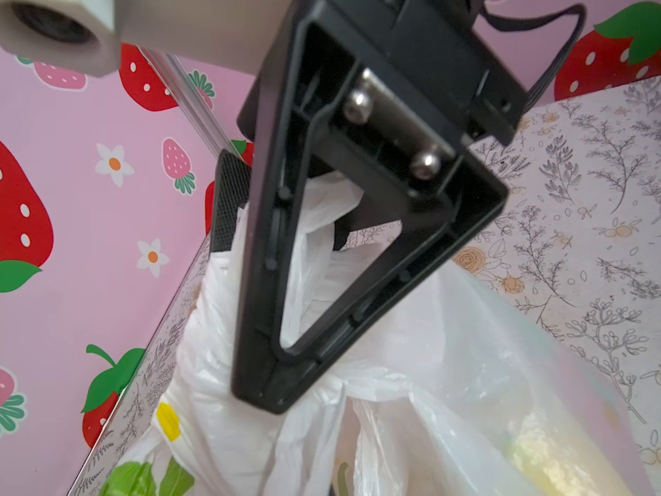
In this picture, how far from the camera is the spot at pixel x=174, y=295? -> About 63.3 cm
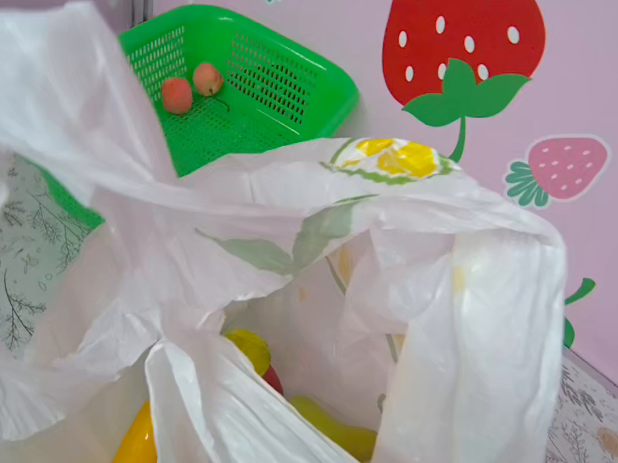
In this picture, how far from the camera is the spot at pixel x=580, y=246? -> About 52.6 cm
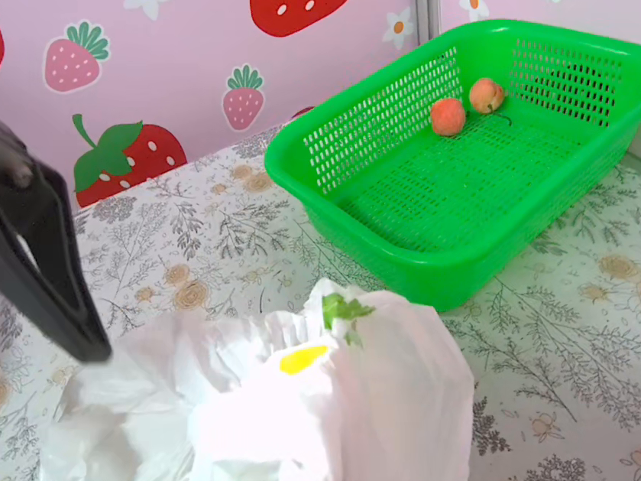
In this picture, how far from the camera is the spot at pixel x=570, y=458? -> About 35.7 cm
